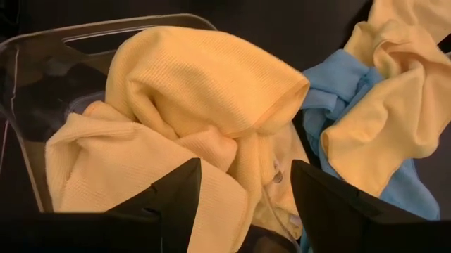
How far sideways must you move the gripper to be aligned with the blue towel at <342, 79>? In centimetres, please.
Right by 14.9 centimetres
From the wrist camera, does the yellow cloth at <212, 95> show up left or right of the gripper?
Left
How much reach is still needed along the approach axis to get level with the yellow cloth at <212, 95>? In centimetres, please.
7.9 centimetres
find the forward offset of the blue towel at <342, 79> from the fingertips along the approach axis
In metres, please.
0.222 metres
